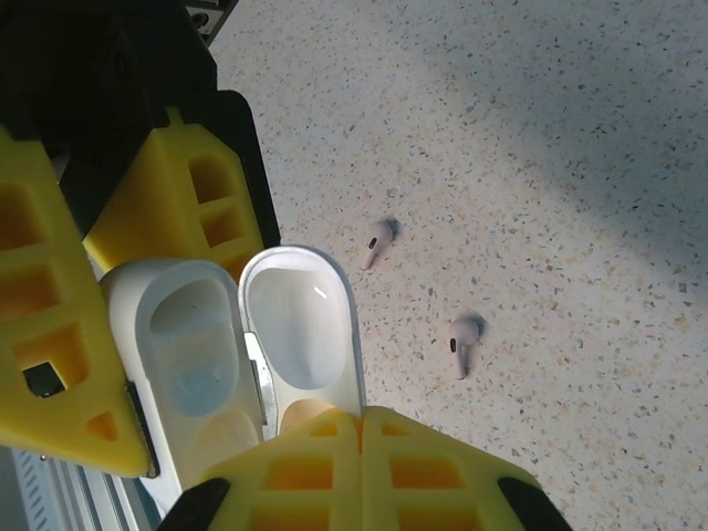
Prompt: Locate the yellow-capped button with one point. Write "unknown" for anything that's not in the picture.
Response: unknown

Prompt: Where in the image do you see the table, and how far from the camera (in centimetres)? Write "unknown" for anything that's not in the picture.
Response: 553,166, 24 cm

